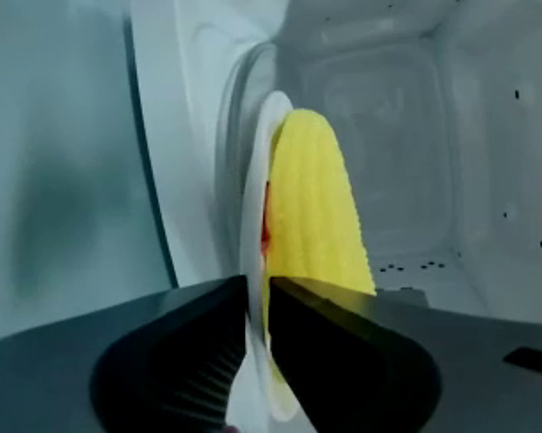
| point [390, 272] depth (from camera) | 0.34 meters |
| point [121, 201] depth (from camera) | 0.12 meters |
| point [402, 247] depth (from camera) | 0.35 meters |
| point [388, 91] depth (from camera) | 0.28 meters |
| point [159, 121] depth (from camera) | 0.11 meters |
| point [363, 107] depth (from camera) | 0.30 meters |
